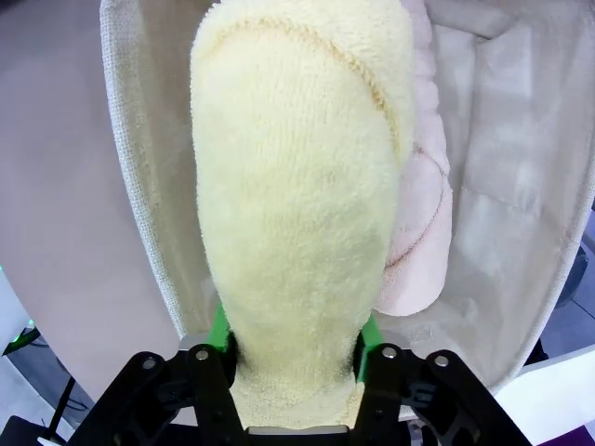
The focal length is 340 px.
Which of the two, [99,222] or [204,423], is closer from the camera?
[204,423]

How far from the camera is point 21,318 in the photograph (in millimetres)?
477

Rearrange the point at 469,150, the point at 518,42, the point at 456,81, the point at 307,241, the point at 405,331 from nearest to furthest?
the point at 307,241 < the point at 518,42 < the point at 456,81 < the point at 469,150 < the point at 405,331

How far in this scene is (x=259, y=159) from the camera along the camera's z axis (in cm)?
8.9

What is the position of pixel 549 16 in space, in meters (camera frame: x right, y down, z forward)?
(0.144, -0.122, 0.124)

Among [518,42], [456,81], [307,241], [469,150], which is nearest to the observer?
[307,241]

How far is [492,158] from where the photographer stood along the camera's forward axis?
210 millimetres

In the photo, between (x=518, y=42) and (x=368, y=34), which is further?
(x=518, y=42)

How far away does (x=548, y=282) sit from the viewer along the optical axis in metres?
0.18

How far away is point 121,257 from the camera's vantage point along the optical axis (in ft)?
0.95

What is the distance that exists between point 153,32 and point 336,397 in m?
0.17

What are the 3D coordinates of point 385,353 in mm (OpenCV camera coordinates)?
(30, 43, 109)

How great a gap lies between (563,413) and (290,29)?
39.10 inches

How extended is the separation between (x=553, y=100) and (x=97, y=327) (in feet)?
1.57

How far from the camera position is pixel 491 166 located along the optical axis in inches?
8.36

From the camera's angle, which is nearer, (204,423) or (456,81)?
(204,423)

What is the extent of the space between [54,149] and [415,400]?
309mm

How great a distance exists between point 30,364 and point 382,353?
2.90 meters

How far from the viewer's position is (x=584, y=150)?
131mm

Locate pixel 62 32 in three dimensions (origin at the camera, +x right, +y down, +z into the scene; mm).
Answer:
(-182, -152, 182)

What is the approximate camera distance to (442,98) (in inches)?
8.34

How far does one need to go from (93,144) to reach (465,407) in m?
0.29

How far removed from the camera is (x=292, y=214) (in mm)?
93
